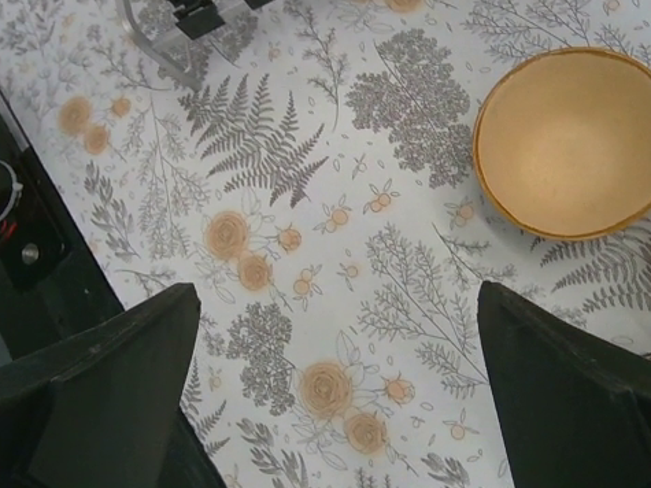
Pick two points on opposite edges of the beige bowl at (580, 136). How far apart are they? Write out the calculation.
Real span ≈ 11.1 cm
Edges: (579, 48), (579, 237)
Span in the image = 237 − 48 = 189 px
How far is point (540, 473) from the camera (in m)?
0.103
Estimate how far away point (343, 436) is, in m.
0.382
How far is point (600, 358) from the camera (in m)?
0.090
